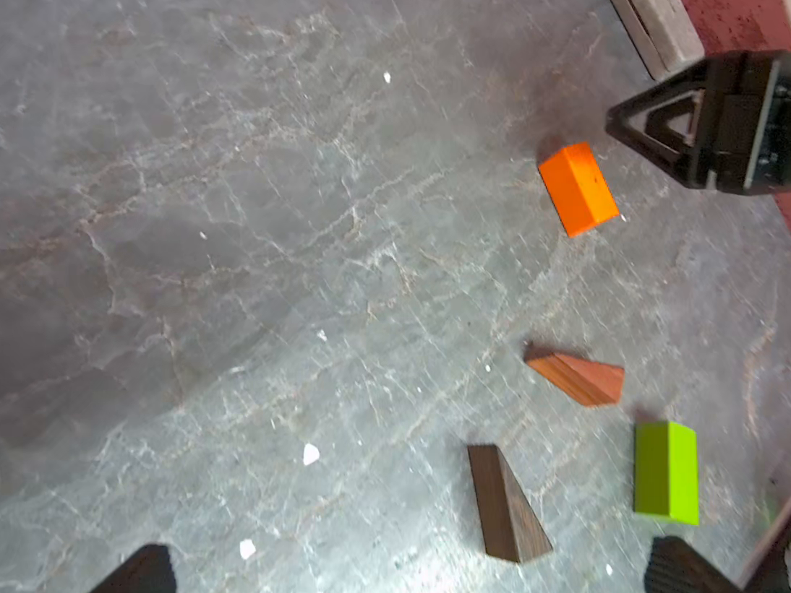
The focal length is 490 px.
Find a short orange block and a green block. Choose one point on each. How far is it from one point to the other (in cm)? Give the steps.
Short orange block: pixel (573, 179), depth ≈ 37.2 cm
Green block: pixel (664, 441), depth ≈ 34.3 cm
Offset in the image plane ≈ 18.7 cm
Depth offset = 37.2 − 34.3 = 2.9 cm
Straight-line distance = √(offset in the image plane² + depth offset²) = √(18.7² + 2.9²) = 18.9 cm
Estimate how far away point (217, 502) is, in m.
0.23
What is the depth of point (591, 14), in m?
0.49
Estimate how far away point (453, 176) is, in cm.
35.0
